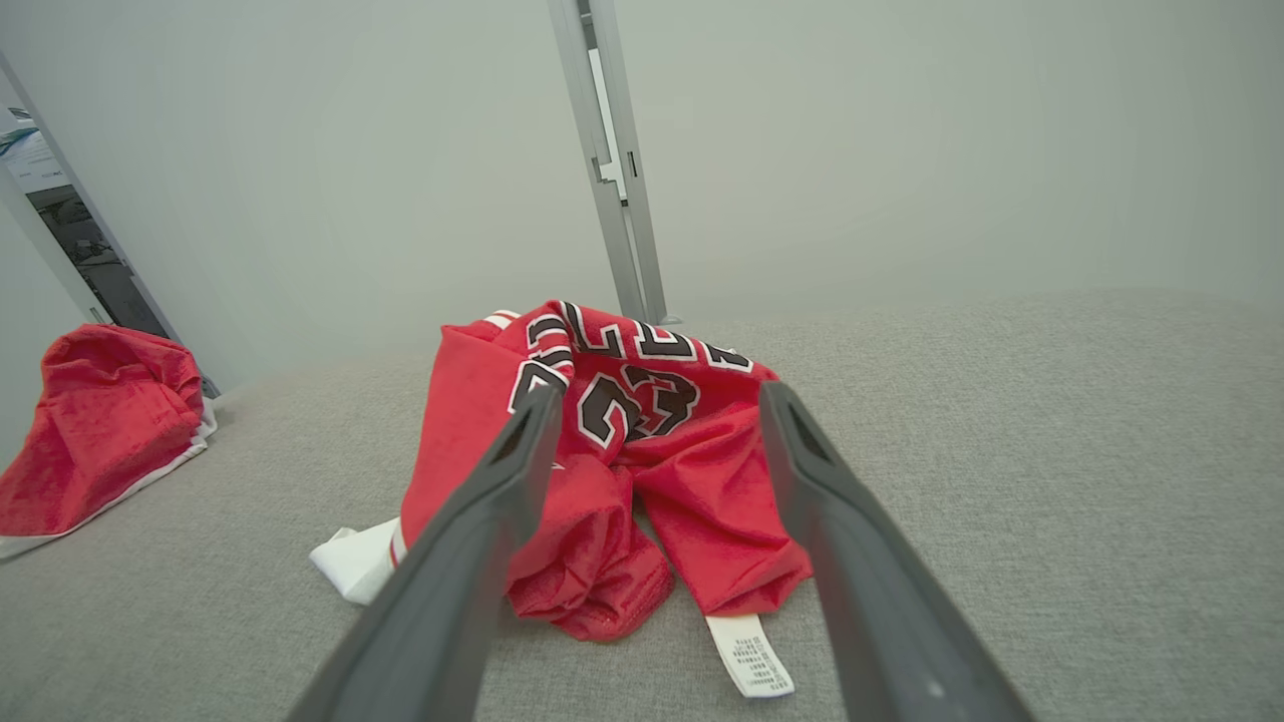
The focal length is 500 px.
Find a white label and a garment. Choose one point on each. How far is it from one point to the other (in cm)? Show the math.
White label: pixel (750, 660), depth ≈ 18.3 cm
Garment: pixel (662, 437), depth ≈ 24.6 cm
Gap across the image ≈ 7.9 cm
Depth gap = 24.6 - 18.3 = 6.3 cm
Distance = √(gap across the image² + depth gap²) = √(7.9² + 6.3²) = 10.1 cm
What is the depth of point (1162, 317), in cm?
34.9
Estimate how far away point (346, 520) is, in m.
0.309
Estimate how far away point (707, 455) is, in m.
0.226
